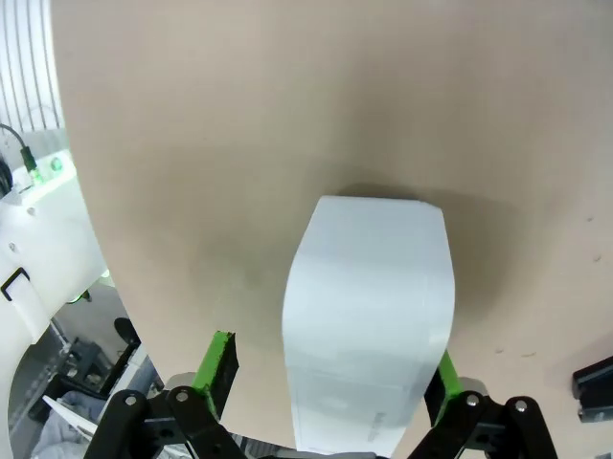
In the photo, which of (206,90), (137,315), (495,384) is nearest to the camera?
(206,90)

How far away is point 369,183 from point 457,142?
42 millimetres

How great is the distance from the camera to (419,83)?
11.6 centimetres

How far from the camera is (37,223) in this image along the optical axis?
313 millimetres

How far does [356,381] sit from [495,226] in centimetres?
9.2

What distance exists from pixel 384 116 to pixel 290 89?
0.128ft

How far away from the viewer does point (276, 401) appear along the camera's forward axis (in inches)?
12.06

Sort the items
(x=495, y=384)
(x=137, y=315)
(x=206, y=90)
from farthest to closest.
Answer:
(x=137, y=315) → (x=495, y=384) → (x=206, y=90)

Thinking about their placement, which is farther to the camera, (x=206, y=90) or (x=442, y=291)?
(x=206, y=90)

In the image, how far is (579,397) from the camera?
16.9cm

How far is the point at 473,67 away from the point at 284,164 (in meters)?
0.09

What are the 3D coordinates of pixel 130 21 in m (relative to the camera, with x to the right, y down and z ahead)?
(-0.081, -0.104, 0.128)

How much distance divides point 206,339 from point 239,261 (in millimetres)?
108

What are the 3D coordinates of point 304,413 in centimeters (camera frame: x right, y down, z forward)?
(0.1, 6.4, 11.9)

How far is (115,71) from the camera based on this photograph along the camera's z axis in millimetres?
147

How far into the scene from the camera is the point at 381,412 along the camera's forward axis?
112 millimetres

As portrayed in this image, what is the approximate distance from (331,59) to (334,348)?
104 mm

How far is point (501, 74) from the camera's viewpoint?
0.10 meters

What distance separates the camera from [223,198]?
177 mm

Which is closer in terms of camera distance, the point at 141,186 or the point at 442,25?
the point at 442,25

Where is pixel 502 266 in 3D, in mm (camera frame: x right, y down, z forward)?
(97, 13, 150)

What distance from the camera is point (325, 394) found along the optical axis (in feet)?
0.36

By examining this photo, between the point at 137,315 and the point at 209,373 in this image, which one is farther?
the point at 137,315
